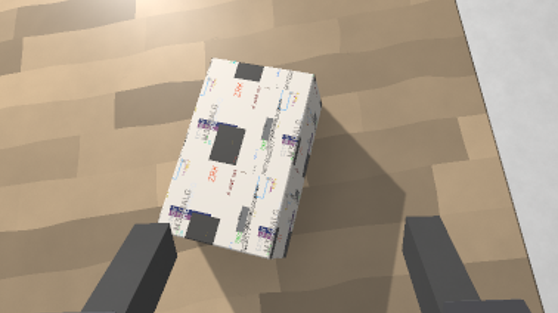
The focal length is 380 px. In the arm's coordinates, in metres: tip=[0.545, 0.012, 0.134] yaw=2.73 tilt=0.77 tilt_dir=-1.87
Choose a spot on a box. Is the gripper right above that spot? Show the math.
Box: at (244, 158)
Spot straight below the gripper: (317, 242)
Offset right in the image ≈ -0.038 m
Offset up in the image ≈ 0.049 m
Image right, in the arm's axes = (cos(yaw), sin(yaw)) = (cos(2.73), sin(2.73)) = (-0.916, 0.400)
Image up, in the arm's axes = (-sin(yaw), cos(yaw)) = (-0.400, -0.916)
Move = offset right · image right + offset up · image up = -0.038 · (-0.916, 0.400) + 0.049 · (-0.400, -0.916) = (0.015, -0.060) m
Target = tip + move = (0.545, 0.012) + (0.015, -0.060) = (0.560, -0.048) m
Length of the move = √(0.015² + (-0.060)²) = 0.062 m
Lined up (within 0.02 m)? 0.062 ≥ 0.02, so no
